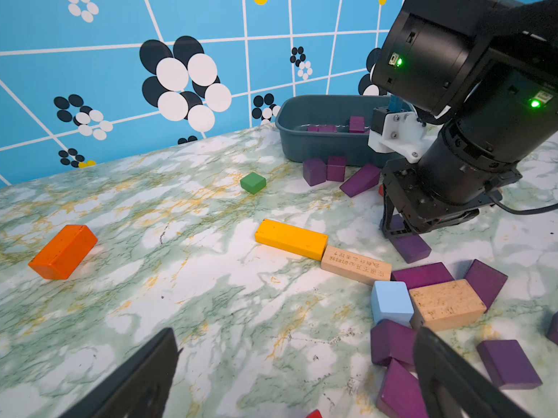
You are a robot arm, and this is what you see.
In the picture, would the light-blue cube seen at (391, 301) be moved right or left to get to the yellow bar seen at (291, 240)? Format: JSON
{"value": "left"}
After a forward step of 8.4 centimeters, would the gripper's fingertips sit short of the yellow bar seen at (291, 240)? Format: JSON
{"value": true}
